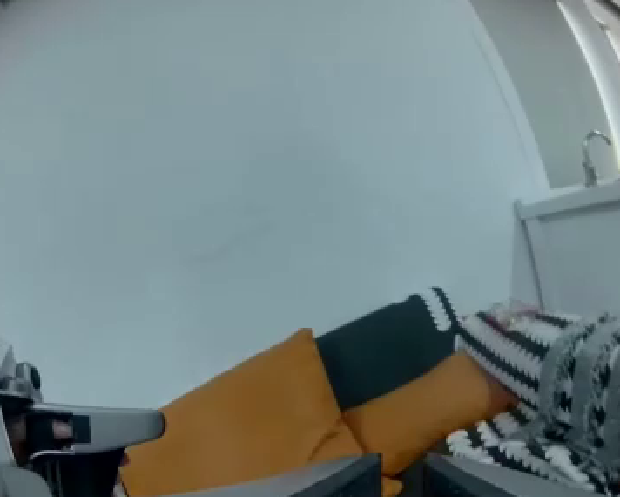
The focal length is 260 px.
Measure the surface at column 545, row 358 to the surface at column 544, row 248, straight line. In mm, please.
The distance is about 582 mm.
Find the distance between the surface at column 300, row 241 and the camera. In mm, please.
Maybe 679 mm.
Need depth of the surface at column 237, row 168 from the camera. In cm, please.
Around 70.0 cm.
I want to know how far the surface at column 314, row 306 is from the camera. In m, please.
0.657 m or so.
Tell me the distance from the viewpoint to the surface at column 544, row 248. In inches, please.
Somewhere near 26.3 in.
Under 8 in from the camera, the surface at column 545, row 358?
no
